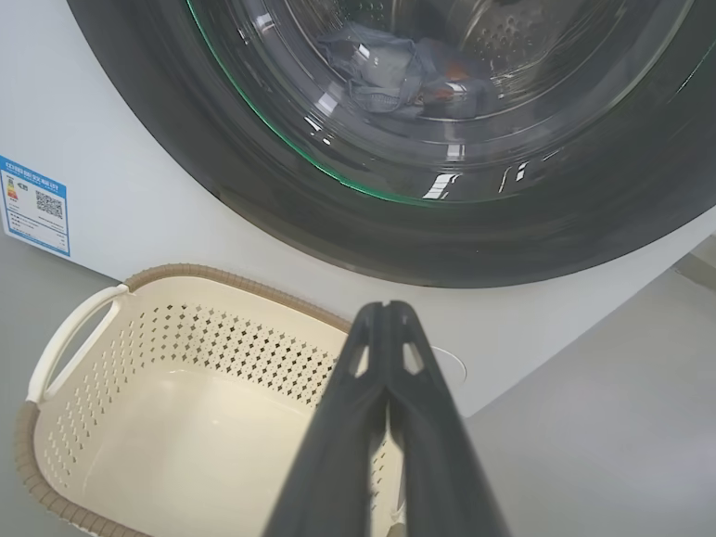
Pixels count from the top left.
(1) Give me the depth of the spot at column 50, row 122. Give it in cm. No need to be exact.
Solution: Depth: 39 centimetres.
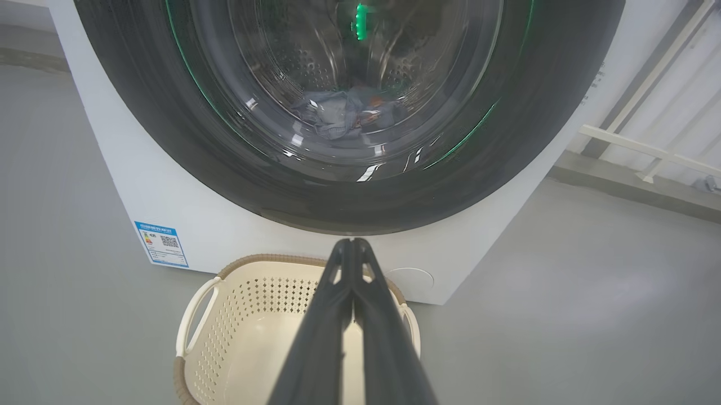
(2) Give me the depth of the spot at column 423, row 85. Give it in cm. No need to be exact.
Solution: Depth: 33 centimetres.
